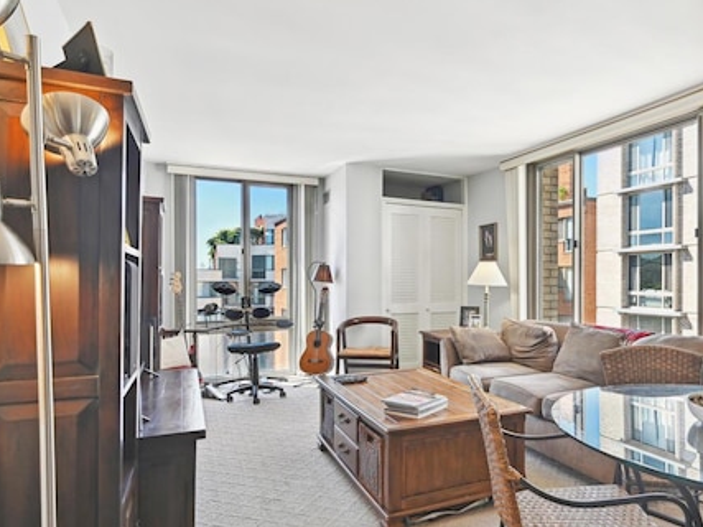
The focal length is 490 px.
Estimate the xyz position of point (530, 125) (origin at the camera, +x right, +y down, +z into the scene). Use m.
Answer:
(1.54, -1.17, 4.00)

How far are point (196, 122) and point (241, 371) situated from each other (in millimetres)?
3223

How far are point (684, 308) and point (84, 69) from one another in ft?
12.7

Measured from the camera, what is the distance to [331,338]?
555 centimetres

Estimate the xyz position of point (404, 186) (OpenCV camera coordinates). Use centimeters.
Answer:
(75, -104, 663)

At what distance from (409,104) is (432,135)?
87 centimetres

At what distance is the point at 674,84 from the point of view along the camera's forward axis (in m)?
3.00

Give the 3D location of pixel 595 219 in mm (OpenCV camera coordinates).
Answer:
(2277, -407, 4304)

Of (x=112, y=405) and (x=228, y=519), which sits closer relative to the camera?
(x=112, y=405)

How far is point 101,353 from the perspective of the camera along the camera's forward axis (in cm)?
150

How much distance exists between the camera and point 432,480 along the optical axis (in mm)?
2475

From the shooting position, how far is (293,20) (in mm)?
2462

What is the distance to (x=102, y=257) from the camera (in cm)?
150

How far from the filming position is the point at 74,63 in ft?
5.35

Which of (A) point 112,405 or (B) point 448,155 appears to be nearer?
(A) point 112,405

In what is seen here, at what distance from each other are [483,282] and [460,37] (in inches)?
120

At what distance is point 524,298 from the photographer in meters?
4.99

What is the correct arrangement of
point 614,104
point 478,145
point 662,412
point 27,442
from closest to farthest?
point 27,442 → point 662,412 → point 614,104 → point 478,145

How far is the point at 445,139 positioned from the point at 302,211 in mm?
2515

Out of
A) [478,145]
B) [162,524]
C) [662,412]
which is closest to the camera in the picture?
[662,412]

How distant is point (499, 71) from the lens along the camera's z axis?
115 inches

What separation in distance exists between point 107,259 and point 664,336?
3.25 meters

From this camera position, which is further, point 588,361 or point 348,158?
point 348,158
